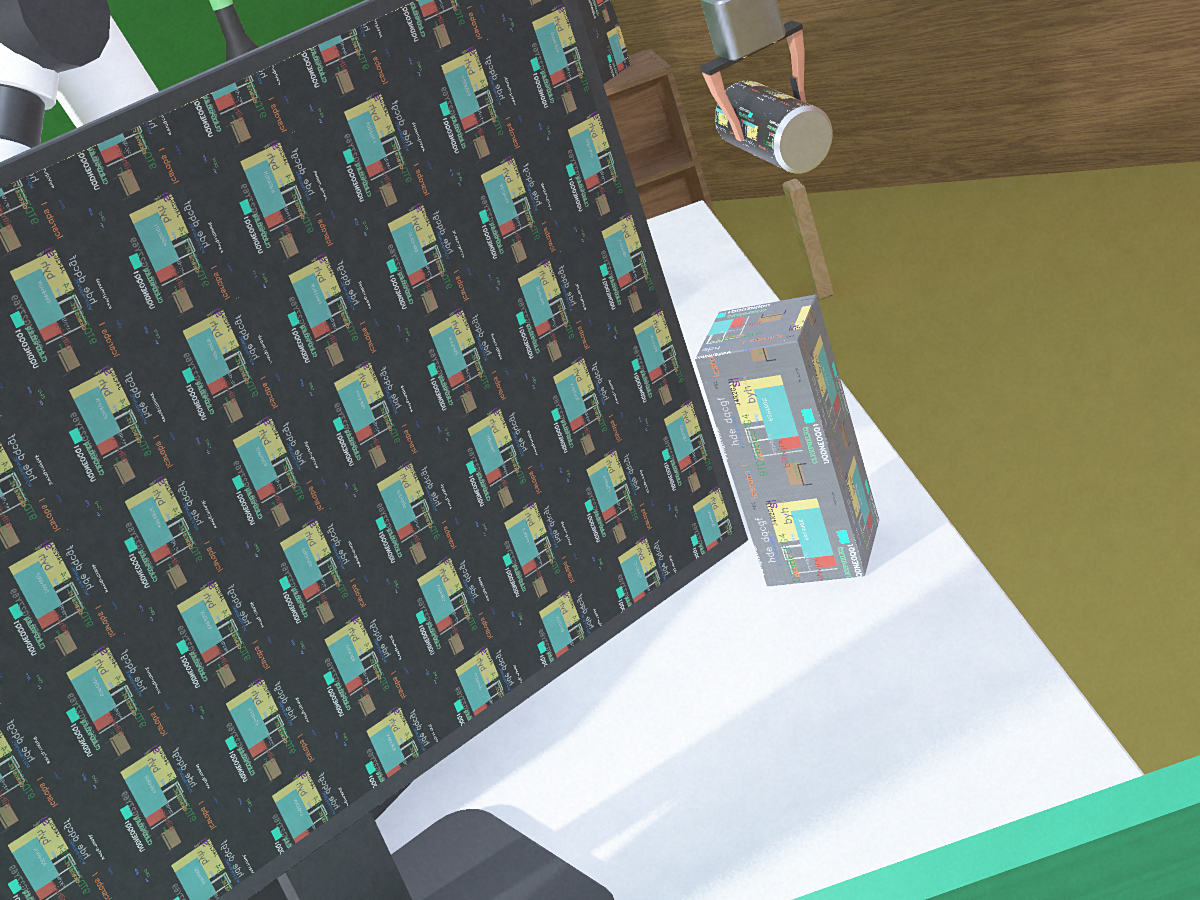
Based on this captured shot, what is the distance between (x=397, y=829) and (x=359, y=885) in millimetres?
141

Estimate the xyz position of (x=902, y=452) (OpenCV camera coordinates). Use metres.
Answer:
(0.501, 0.004, 2.740)

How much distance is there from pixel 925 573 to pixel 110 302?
0.586 m

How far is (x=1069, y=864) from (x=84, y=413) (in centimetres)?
47.2

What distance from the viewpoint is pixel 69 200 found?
0.731 m

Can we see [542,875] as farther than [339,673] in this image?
Yes

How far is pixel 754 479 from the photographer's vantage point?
1.112 metres

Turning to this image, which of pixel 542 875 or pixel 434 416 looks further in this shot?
pixel 542 875

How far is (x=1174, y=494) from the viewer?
2379mm

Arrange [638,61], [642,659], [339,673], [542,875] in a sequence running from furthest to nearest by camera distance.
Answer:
[638,61] → [642,659] → [542,875] → [339,673]

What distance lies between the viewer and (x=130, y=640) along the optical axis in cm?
78.4

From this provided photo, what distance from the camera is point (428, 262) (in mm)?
843

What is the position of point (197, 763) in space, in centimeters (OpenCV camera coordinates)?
(-19.8, 15.4, 81.6)

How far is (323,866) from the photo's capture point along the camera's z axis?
881 mm

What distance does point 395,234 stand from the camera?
0.829 meters

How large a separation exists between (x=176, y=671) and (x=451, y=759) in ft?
1.055

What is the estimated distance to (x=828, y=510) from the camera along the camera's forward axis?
1108 mm
